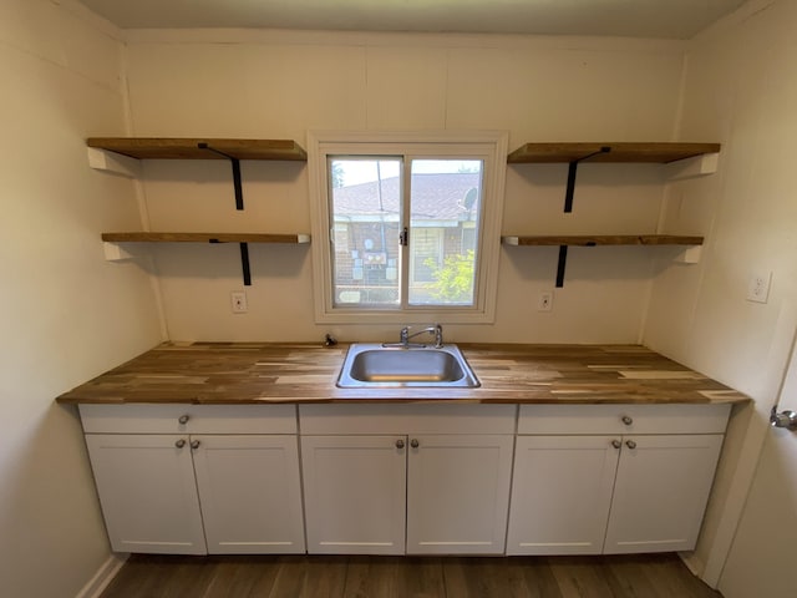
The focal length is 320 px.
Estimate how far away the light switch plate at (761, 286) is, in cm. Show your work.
Endpoints: (761, 273), (757, 303)
Actual span ≈ 11.4 cm
Span in pixels = √((761 − 757)² + (303 − 273)²) = 30 px
Depth = focal length × actual span / span in pixels = 320 × 11.4 / 30 = 121.6 cm
